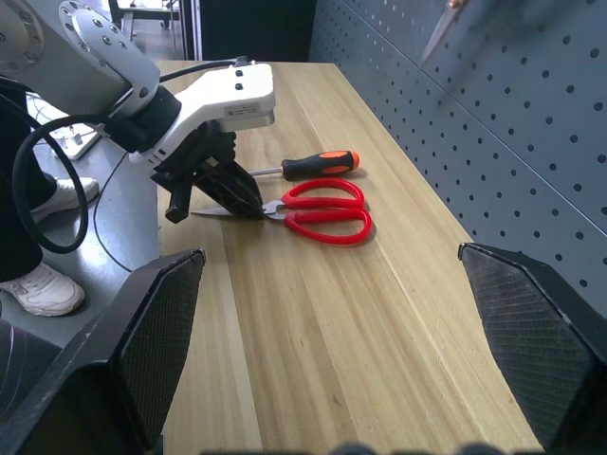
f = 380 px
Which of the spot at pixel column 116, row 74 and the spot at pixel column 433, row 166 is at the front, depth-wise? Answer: the spot at pixel column 116, row 74
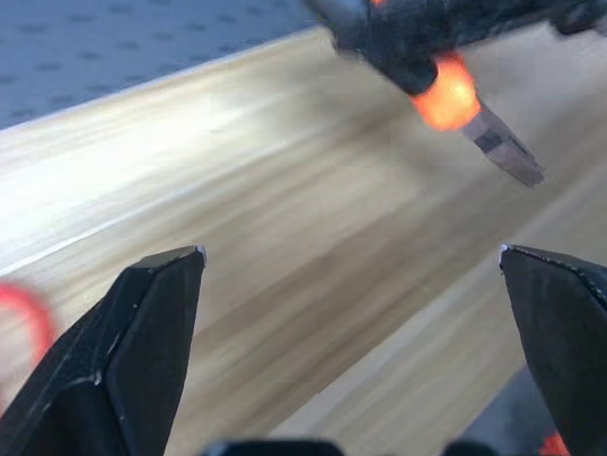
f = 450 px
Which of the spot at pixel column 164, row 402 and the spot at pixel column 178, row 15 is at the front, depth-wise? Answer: the spot at pixel column 164, row 402
